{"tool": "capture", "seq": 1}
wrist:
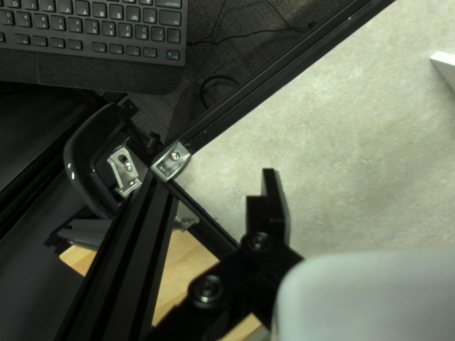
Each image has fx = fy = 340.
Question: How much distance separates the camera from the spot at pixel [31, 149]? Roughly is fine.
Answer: 78 cm

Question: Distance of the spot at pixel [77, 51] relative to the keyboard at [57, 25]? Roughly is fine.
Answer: 3 cm

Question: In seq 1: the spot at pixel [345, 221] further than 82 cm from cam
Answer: nope

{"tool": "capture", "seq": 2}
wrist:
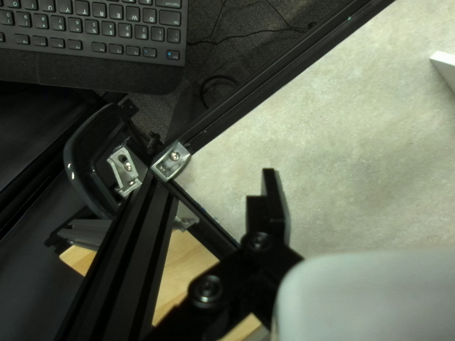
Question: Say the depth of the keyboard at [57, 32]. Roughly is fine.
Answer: 41 cm

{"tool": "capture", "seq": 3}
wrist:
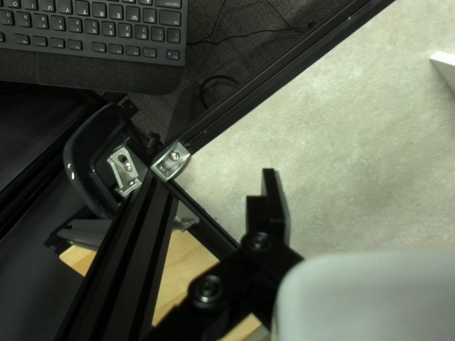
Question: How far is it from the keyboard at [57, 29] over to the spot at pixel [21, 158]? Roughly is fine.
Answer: 44 cm

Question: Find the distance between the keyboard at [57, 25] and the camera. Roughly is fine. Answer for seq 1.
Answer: 40 cm

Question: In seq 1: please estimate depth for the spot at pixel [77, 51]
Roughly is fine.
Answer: 42 cm

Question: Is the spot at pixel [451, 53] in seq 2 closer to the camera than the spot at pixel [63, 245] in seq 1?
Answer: yep

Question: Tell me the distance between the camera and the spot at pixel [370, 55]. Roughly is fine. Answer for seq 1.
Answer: 27 cm

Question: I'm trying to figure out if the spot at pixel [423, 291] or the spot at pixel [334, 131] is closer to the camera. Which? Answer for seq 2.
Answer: the spot at pixel [423, 291]

